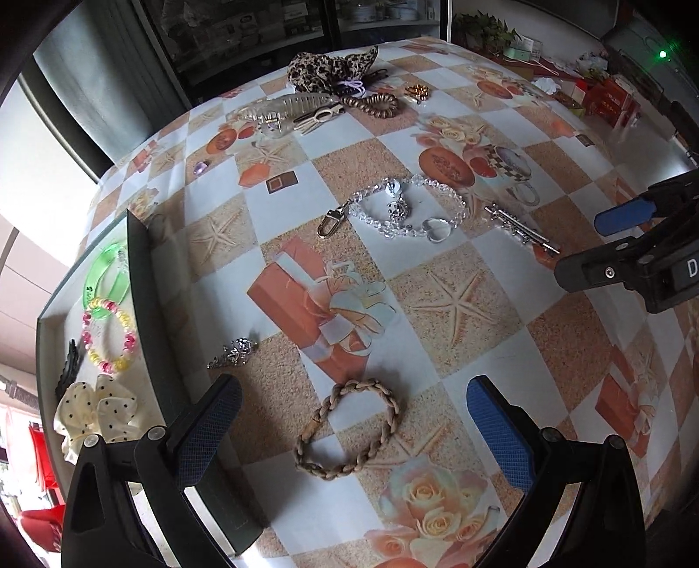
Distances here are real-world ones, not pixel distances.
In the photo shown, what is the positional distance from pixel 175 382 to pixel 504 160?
0.305 meters

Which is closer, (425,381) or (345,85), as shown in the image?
(425,381)

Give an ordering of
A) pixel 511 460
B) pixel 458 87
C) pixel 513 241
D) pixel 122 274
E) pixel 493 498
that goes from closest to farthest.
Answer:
pixel 511 460
pixel 493 498
pixel 513 241
pixel 122 274
pixel 458 87

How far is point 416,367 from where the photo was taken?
138 millimetres

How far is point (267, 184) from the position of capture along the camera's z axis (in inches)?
7.91

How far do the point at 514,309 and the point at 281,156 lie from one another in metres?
0.222

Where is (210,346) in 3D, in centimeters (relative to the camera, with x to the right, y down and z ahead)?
(-9.2, 3.1, 15.5)

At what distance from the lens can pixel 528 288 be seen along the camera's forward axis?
145 millimetres

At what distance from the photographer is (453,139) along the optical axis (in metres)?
0.201

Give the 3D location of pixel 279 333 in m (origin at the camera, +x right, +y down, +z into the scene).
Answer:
(-0.042, 0.020, 0.153)

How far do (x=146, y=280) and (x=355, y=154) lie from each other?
199 millimetres

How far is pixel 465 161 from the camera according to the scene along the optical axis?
189 millimetres

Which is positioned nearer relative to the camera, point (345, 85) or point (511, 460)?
point (511, 460)

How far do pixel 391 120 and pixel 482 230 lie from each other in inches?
5.80

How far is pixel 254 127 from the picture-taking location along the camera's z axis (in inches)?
9.61

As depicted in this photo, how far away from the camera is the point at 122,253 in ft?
0.631

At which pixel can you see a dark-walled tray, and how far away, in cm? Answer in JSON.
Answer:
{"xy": [151, 306], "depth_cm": 15.7}

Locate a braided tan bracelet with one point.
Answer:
(348, 429)

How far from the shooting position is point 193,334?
0.159 meters
